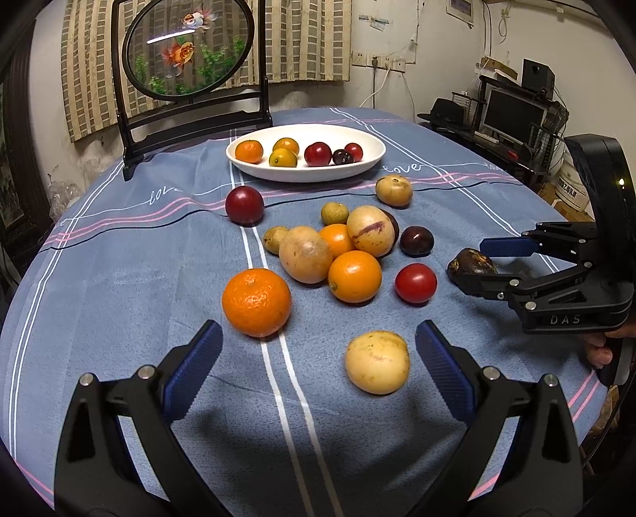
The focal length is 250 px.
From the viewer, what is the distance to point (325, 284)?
0.627 feet

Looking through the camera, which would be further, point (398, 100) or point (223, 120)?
point (398, 100)

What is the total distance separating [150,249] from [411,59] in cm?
155.1

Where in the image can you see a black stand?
(190, 52)

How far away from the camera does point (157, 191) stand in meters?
0.304

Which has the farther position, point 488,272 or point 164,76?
point 164,76

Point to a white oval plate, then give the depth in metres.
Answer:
[373, 160], 0.305 metres

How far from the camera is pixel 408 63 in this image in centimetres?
103.0

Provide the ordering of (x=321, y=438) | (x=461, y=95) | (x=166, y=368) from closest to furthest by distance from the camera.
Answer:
(x=166, y=368), (x=321, y=438), (x=461, y=95)

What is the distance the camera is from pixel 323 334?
0.157 meters

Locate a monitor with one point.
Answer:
[512, 115]

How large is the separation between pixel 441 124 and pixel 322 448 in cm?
140.5

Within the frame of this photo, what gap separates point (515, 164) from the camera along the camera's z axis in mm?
737

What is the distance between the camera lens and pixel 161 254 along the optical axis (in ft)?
0.685

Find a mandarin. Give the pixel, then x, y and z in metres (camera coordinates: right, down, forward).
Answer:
[256,302], at (-0.036, 0.029, 0.137)

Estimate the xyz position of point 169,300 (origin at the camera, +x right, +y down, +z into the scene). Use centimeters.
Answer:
(-11.8, 3.8, 16.6)

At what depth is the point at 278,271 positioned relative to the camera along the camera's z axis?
202 mm

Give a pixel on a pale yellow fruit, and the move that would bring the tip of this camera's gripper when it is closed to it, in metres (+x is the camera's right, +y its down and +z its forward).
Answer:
(377, 362), offset (0.030, 0.021, -0.019)

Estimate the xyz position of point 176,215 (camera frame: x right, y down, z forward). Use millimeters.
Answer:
(-171, -44, 258)

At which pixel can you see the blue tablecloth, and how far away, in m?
(119, 278), 0.180 m

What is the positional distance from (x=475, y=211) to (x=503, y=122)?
1408 millimetres

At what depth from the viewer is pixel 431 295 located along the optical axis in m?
0.165

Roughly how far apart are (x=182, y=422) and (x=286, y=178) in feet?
0.882
